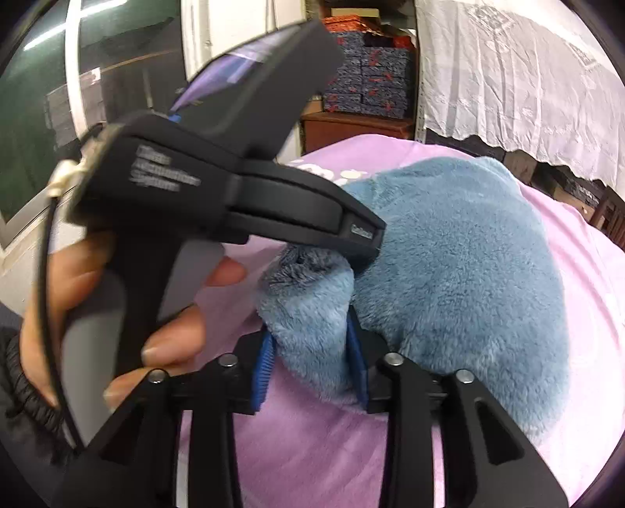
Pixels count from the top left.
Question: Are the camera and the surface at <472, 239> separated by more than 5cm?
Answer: yes

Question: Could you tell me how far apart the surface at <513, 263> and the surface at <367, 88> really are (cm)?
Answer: Around 133.5cm.

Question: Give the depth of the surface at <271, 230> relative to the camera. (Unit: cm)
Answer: The surface at <271, 230> sits about 6.8cm away.

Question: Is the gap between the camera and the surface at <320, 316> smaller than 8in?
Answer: yes

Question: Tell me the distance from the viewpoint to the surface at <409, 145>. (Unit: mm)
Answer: I'd say 505mm.

